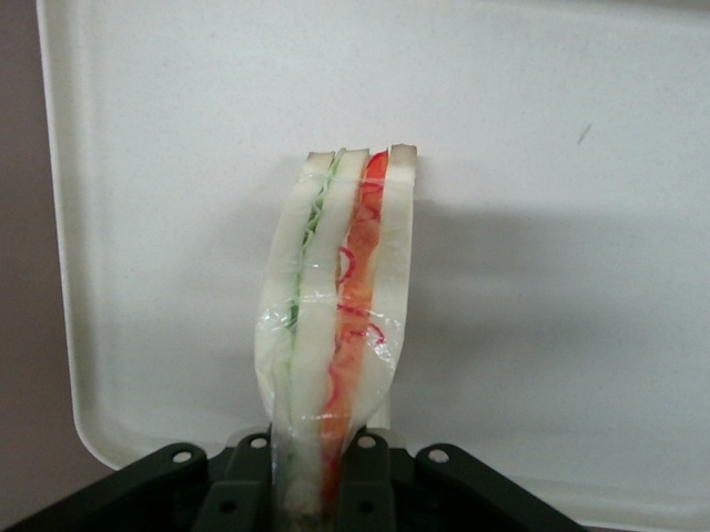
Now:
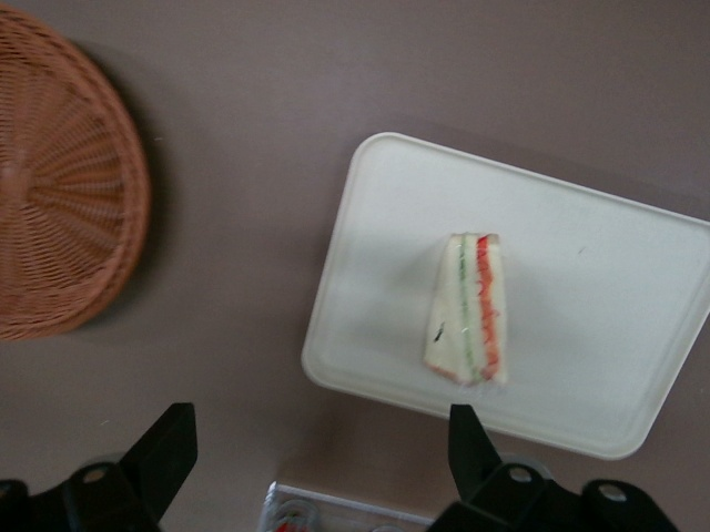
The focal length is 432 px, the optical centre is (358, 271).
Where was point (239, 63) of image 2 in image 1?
out of view
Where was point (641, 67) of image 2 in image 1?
out of view
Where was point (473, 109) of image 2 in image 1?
out of view
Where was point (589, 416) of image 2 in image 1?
[644, 461]
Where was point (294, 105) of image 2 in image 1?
out of view
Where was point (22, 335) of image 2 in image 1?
out of view
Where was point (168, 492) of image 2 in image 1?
on the gripper
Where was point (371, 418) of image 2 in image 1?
hidden
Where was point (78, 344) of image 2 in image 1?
out of view
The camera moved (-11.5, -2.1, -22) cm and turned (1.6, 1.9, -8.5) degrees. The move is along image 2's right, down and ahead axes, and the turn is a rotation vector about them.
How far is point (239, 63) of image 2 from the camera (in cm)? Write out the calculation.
Match in image 1: out of view, so can't triangulate
Depth by eye: about 39.3 cm
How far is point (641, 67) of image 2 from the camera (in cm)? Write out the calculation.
Match in image 1: out of view, so can't triangulate
Depth by eye: about 38.0 cm
